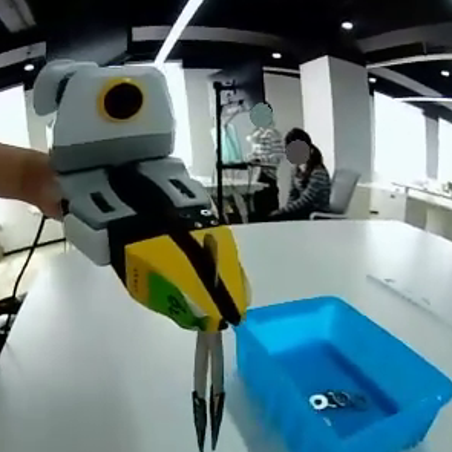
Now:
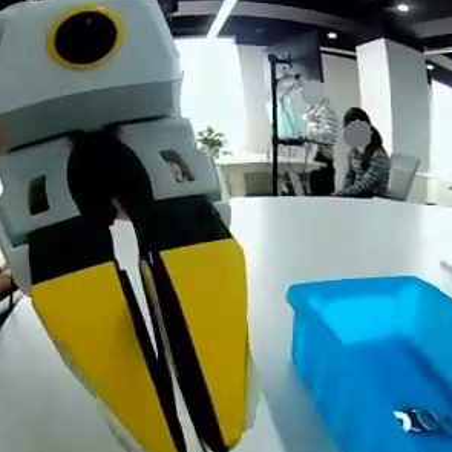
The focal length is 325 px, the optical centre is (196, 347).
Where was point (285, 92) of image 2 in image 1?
[229, 118]
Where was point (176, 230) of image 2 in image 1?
moved
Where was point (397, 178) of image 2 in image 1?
[339, 191]
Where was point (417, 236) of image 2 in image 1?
[348, 254]
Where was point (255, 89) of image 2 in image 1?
[200, 113]
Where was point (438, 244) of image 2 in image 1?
[366, 259]
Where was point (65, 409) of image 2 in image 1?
[71, 419]
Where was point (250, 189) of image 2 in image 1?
hidden
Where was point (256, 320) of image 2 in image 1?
hidden
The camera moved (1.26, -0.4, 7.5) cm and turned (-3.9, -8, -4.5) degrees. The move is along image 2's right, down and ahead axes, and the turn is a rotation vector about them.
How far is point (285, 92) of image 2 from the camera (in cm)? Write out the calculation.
Match in image 1: (229, 118)
Lens distortion: too large to triangulate
Depth by eye: about 140.8 cm
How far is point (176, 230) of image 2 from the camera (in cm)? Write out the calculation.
Match in image 1: it moved, so can't triangulate
Depth by eye: about 8.1 cm
